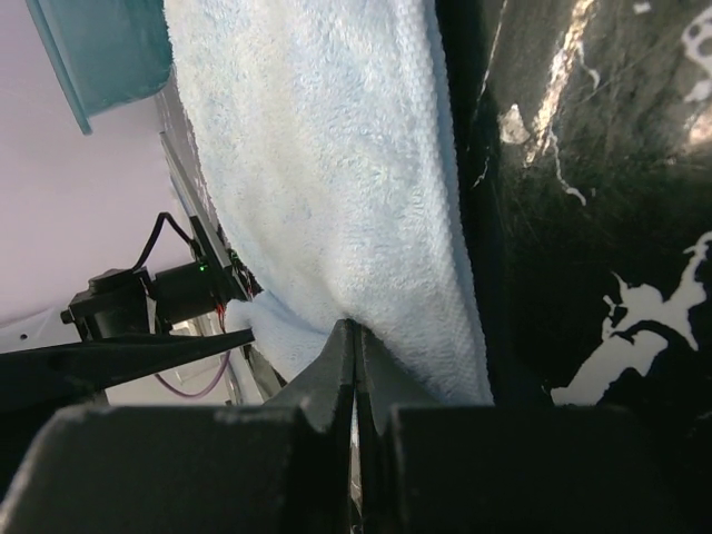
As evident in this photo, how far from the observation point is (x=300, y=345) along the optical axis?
0.556 feet

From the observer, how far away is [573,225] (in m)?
0.068

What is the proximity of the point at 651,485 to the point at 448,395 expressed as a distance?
77 millimetres

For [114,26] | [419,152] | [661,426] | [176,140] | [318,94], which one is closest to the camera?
[661,426]

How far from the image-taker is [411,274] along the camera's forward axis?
0.103m

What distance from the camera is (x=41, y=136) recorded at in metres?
0.603

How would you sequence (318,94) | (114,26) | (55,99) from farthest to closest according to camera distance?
(55,99), (114,26), (318,94)

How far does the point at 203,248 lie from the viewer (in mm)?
506

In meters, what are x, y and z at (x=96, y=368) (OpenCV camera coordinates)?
(-0.105, 0.039, 0.171)

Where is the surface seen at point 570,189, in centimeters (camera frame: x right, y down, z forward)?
(3.2, -1.3, 6.6)

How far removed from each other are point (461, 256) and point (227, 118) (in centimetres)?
12.2

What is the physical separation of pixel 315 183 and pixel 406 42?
0.183 ft

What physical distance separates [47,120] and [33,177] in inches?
3.64

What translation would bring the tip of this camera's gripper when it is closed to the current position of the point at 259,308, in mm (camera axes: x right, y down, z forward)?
(-45, -2, 55)

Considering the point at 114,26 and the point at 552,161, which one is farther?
the point at 114,26

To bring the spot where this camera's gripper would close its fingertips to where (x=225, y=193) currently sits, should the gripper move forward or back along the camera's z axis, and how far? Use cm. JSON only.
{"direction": "forward", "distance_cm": 5.2}

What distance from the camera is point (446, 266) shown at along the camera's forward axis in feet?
0.297

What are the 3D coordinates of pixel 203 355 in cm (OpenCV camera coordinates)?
(-7.0, 3.7, 19.4)

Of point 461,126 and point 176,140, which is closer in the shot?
point 461,126

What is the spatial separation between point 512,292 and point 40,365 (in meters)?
0.169

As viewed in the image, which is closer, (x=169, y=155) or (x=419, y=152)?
(x=419, y=152)

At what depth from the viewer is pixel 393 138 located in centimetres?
9.3

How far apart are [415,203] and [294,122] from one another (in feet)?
0.175

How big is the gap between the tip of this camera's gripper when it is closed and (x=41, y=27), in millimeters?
283

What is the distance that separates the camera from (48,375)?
161 mm

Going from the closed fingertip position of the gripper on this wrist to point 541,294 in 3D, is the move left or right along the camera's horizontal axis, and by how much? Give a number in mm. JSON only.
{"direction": "right", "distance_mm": 34}

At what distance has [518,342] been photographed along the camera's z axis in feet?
0.287
